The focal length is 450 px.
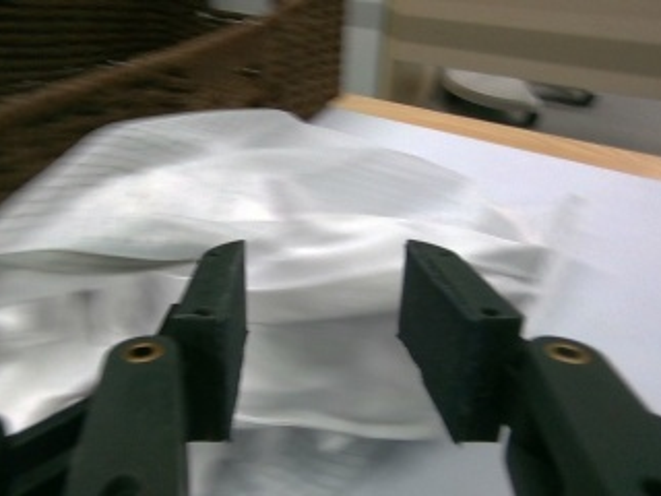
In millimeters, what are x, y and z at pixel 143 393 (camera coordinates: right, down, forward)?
(-25, 20, 59)

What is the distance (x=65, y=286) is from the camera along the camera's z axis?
15.6cm

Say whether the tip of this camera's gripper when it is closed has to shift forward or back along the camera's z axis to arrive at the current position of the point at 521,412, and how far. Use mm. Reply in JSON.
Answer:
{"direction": "back", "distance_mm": 42}

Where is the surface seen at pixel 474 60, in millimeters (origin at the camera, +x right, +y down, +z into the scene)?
(424, -559, 1383)

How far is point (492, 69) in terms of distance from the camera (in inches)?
53.90

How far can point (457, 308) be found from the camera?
0.252 ft

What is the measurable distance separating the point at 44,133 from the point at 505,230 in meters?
0.265

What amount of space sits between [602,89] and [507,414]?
1.438 metres

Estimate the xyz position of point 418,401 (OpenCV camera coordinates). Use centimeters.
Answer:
(3.5, 6.2, 18.6)

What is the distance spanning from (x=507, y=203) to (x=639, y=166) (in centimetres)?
16.3

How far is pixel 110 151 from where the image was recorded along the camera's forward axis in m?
0.205

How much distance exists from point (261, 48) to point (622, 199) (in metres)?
0.282

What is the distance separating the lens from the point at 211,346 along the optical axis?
72 millimetres

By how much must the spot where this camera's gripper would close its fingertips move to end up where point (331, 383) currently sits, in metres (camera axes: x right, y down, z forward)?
(0.002, 0.049, 0.071)

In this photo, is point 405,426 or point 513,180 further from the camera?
point 513,180

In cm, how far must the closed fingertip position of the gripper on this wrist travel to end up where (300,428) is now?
11.5

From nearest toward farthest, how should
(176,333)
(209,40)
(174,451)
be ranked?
(174,451) → (176,333) → (209,40)

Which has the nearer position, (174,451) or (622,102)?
(174,451)

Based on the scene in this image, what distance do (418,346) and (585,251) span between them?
0.253 metres

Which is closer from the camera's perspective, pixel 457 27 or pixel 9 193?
pixel 9 193

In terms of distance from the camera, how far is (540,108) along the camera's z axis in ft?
5.490

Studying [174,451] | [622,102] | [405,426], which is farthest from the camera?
[622,102]

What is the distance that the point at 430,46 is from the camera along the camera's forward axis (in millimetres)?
1418

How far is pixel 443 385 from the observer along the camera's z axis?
0.081 m

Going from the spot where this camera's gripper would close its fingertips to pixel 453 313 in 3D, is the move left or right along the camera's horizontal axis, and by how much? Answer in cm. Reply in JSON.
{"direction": "right", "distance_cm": 2.3}

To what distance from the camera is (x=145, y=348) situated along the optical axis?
0.226ft

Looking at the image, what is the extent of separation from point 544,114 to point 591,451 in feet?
6.044
